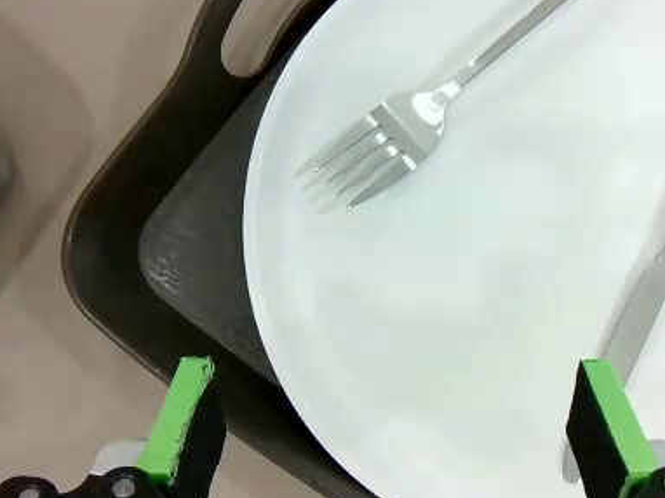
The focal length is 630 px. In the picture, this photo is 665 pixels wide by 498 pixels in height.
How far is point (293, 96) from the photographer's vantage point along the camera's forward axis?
22.5 cm

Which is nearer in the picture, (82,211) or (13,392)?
(82,211)

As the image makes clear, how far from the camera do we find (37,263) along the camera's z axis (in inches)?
9.45

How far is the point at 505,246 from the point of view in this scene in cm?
23.8

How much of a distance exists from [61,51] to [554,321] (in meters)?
0.233

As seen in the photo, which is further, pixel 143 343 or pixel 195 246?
pixel 195 246

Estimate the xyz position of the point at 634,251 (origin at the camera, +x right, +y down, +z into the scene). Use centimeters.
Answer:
(12.4, 0.3, 24.1)

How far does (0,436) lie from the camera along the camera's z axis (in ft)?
0.775

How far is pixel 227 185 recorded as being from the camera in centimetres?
24.4

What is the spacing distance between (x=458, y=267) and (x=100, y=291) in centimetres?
13.3

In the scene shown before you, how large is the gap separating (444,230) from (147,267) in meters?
0.116

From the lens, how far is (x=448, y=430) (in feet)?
0.750

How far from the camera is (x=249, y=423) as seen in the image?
0.222m

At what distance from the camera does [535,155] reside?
0.786 ft

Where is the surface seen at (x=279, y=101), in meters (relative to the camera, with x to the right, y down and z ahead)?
(-0.020, -0.053, 0.224)

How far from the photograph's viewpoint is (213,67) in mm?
227

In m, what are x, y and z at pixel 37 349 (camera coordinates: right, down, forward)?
(-0.122, 0.042, 0.239)

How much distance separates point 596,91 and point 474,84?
0.054 m

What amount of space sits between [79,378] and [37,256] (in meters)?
0.051

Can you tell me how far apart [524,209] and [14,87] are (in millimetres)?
219
